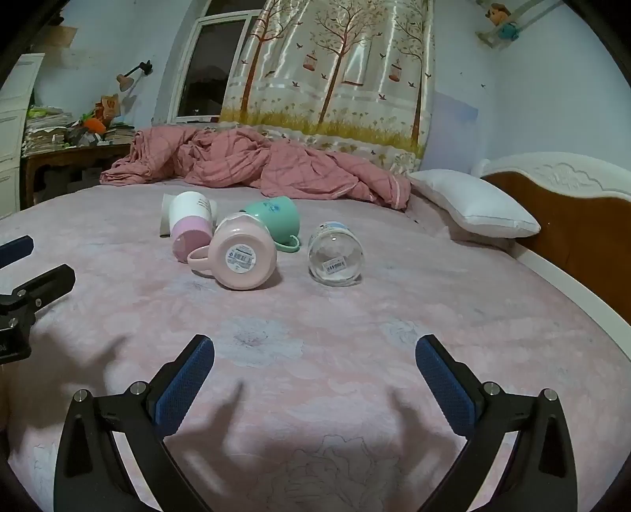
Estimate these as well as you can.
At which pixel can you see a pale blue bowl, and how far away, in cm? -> not in the image
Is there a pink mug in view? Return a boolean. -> true
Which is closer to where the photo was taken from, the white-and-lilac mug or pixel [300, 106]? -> white-and-lilac mug
